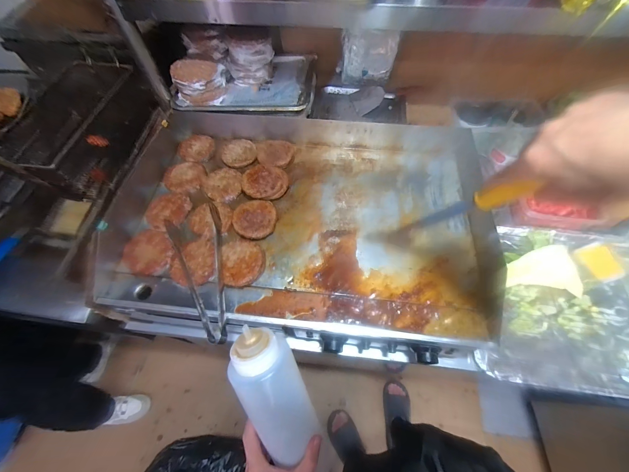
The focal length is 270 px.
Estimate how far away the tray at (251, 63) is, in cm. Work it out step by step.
Edges: (169, 70), (316, 77)
Physical size ≈ 37.4 cm
Size in pixels = √((316 − 169)² + (77 − 70)²) = 147 px
Depth = focal length × physical size / size in pixels = 270 × 37.4 / 147 = 68.7 cm
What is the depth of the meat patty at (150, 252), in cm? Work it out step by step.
Edges: (122, 252), (173, 252)
Physical size ≈ 10.6 cm
Size in pixels = 173 − 122 = 51 px
Depth = focal length × physical size / size in pixels = 270 × 10.6 / 51 = 56.1 cm
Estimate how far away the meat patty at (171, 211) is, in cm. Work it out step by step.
Edges: (145, 212), (189, 211)
Physical size ≈ 10.1 cm
Size in pixels = √((189 − 145)² + (212 − 211)²) = 44 px
Depth = focal length × physical size / size in pixels = 270 × 10.1 / 44 = 62.0 cm
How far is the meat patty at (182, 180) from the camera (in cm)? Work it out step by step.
Edges: (163, 176), (206, 176)
Physical size ≈ 10.4 cm
Size in pixels = 206 − 163 = 43 px
Depth = focal length × physical size / size in pixels = 270 × 10.4 / 43 = 65.3 cm
